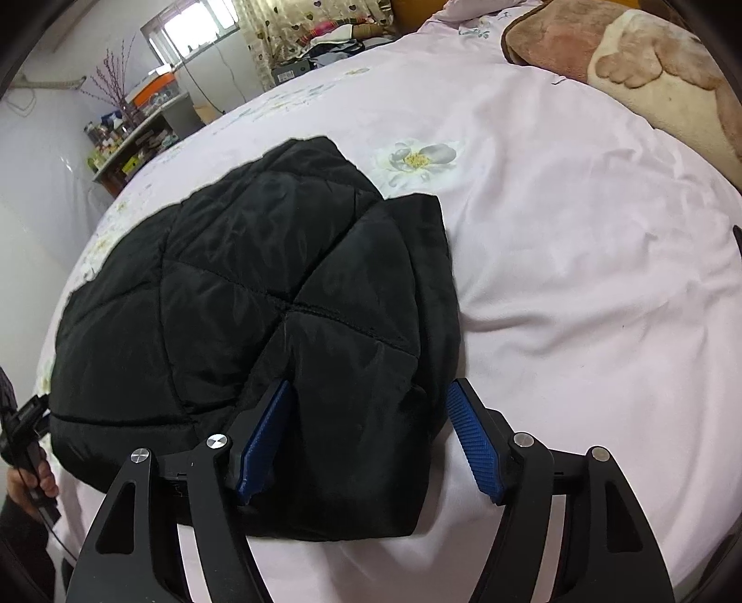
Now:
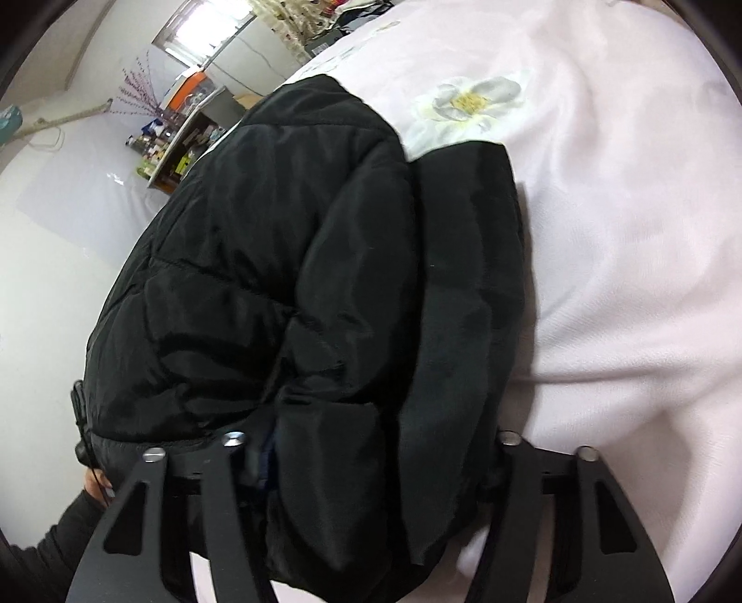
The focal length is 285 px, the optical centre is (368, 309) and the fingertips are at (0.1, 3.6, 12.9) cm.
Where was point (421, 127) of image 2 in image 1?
[378, 174]
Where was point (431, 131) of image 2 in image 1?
[385, 177]
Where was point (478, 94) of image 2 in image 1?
[424, 154]
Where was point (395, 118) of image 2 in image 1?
[359, 163]
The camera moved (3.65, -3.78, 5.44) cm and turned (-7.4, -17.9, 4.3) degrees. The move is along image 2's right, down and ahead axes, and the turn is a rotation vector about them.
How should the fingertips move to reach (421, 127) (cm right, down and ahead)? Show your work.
In image 1: (378, 174)
Lens distortion: too large to triangulate
Depth: about 16.6 cm
Right of the camera: about 3.7 cm
Down from the camera: about -12.6 cm
Offset = (right, down, depth) - fingertips = (3.7, -12.6, 16.6) - (0.1, 3.6, 12.9) = (3.6, -16.2, 3.7) cm
Between the fingers? no
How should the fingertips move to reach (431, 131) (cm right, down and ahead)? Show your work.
In image 1: (385, 177)
Lens distortion: too large to triangulate
Depth: about 15.8 cm
Right of the camera: about 4.2 cm
Down from the camera: about -11.8 cm
Offset = (right, down, depth) - fingertips = (4.2, -11.8, 15.8) - (0.1, 3.6, 12.9) = (4.1, -15.4, 2.9) cm
Between the fingers? no
